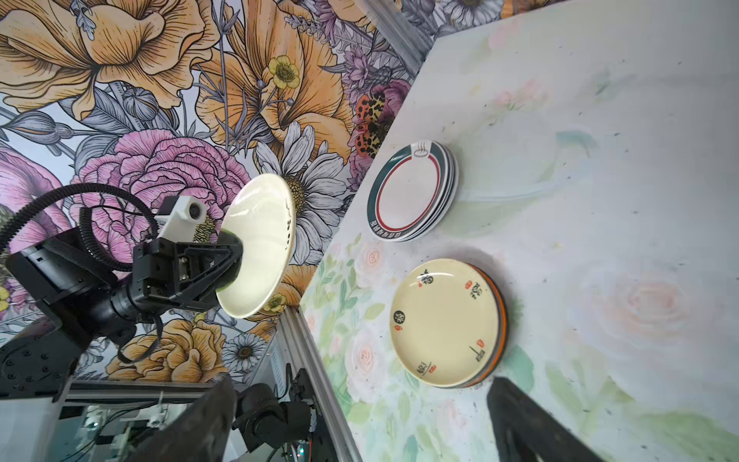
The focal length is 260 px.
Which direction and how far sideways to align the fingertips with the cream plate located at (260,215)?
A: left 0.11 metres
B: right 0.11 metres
A: left 0.11 metres
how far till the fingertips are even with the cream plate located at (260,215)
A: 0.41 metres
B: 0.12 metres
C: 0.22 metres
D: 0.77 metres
C: 0.22 metres
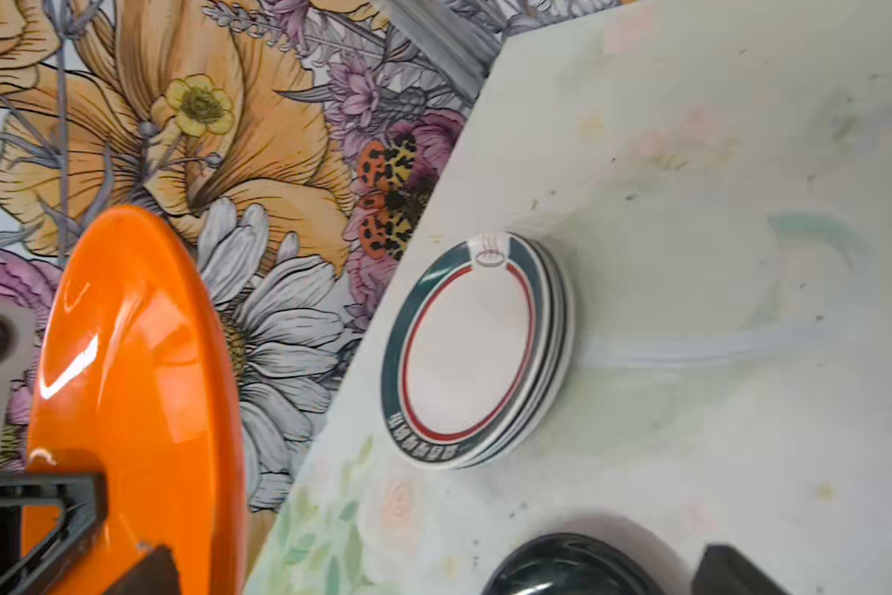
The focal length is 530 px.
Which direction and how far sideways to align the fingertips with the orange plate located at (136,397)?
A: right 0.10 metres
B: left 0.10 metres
B: left 0.10 metres
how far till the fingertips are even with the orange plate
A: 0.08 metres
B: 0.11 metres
A: 0.08 metres
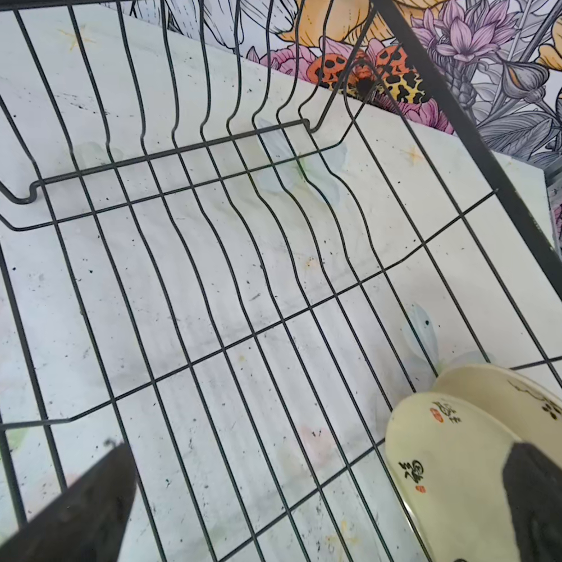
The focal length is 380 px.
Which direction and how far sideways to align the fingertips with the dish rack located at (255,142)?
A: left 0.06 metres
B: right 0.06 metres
A: left 0.06 metres
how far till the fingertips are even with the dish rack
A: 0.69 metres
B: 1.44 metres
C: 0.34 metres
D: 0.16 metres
C: 0.34 metres
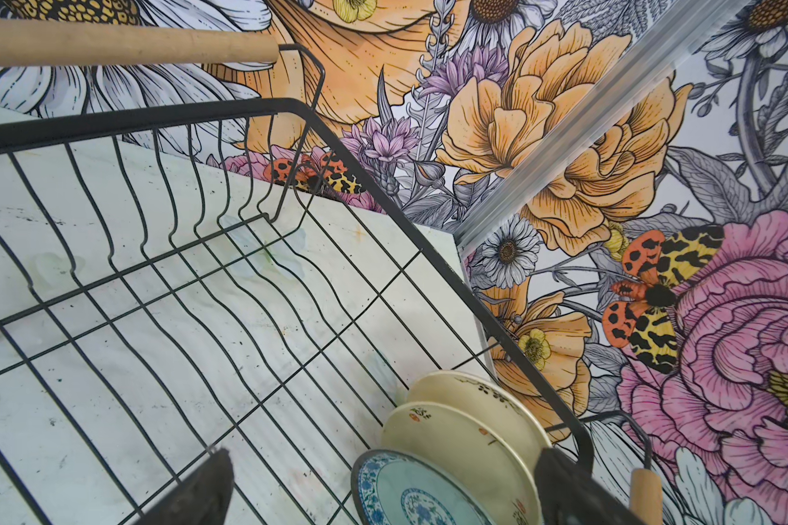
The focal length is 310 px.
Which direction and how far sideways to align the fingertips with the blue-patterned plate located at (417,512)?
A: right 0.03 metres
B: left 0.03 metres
A: right 0.03 metres
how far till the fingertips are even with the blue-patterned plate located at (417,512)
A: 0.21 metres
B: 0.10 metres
B: 0.10 metres
